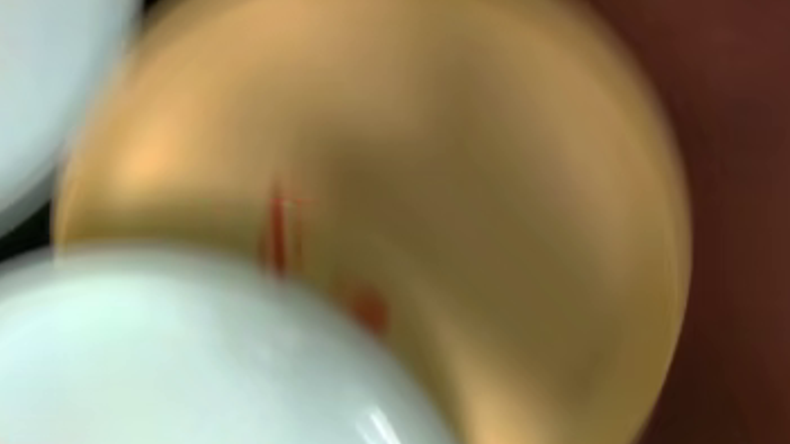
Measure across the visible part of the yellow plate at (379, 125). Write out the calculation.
Real span ≈ 18.2 cm
Edges: (154, 22), (677, 332)
Apparent span = √((677 - 154)² + (332 - 22)²) = 608 px
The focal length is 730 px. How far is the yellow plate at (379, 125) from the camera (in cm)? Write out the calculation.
Distance from the camera = focal length × real span / apparent span = 730 × 18.2 / 608 = 21.9 cm
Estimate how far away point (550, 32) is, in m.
0.219
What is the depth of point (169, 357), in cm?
21.5
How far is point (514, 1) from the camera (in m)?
0.220
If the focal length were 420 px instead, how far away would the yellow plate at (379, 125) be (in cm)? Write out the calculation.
Distance from the camera = focal length × real span / apparent span = 420 × 18.2 / 608 = 12.6 cm
